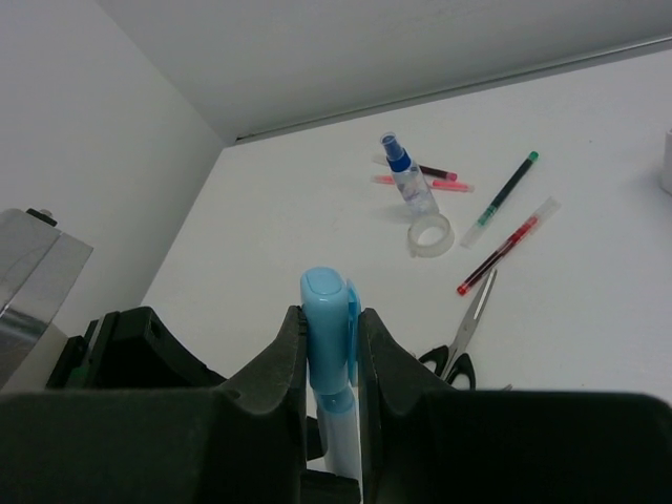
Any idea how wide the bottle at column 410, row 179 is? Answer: Approx. 29 mm.
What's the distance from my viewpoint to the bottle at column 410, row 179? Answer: Approx. 442 mm.
